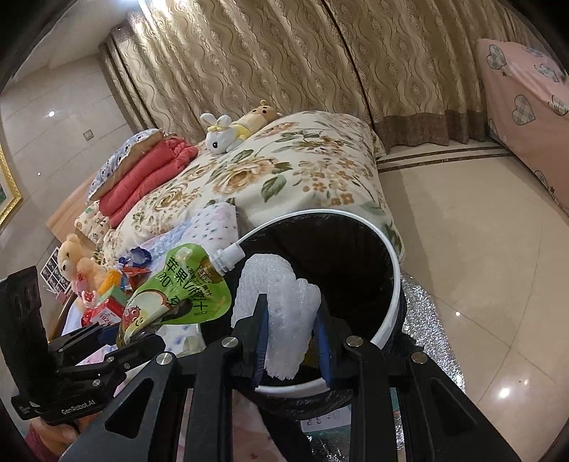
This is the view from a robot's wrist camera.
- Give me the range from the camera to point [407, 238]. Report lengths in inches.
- approximately 30.9 inches
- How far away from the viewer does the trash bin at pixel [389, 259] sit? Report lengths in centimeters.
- approximately 17.1 centimeters
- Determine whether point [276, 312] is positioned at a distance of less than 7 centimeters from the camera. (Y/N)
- N
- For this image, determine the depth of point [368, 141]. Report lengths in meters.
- approximately 0.893 meters
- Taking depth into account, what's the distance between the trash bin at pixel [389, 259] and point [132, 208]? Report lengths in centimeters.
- approximately 114.4 centimeters
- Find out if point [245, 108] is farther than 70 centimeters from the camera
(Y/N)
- Y
